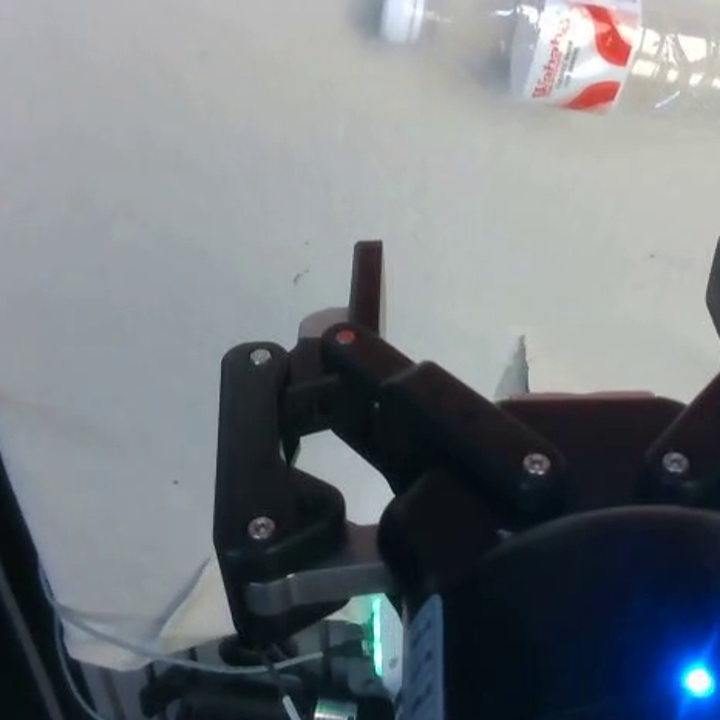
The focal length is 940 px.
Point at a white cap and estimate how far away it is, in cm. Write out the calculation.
Pixel: (407, 27)
Opposite edges: (382, 21), (422, 21)
Apparent span = 422 - 382 = 40 px
True span ≈ 2.0 cm
Distance from the camera = focal length × true span / apparent span = 940 × 2.0 / 40 = 47.0 cm
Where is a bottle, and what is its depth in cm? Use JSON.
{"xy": [699, 62], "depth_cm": 46.6}
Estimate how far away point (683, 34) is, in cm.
46.8
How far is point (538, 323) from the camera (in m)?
0.64
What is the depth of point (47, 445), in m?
0.69
